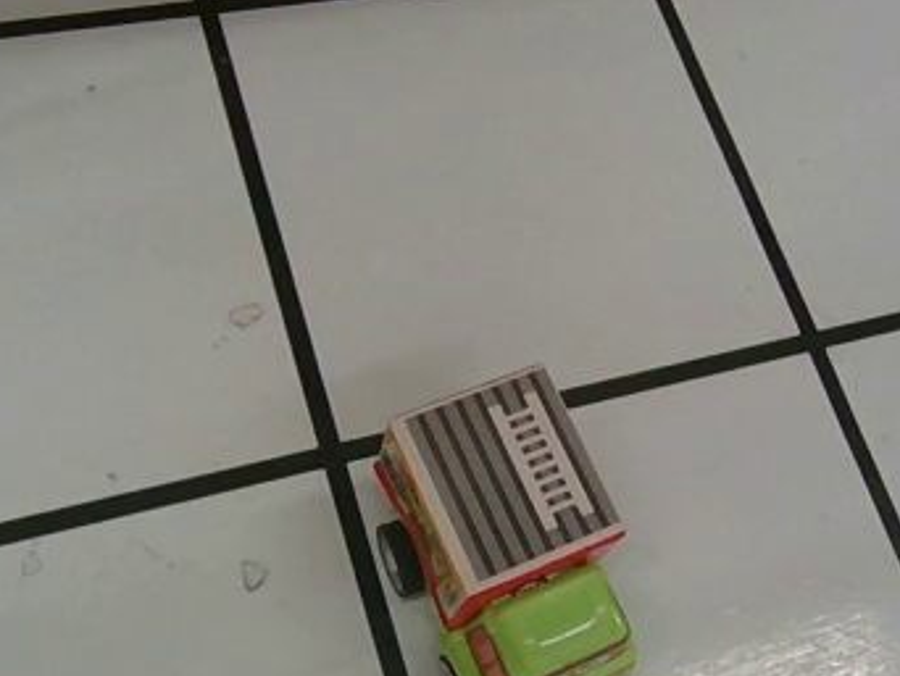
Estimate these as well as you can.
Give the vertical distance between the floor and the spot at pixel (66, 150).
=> 0 mm
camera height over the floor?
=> 176 mm
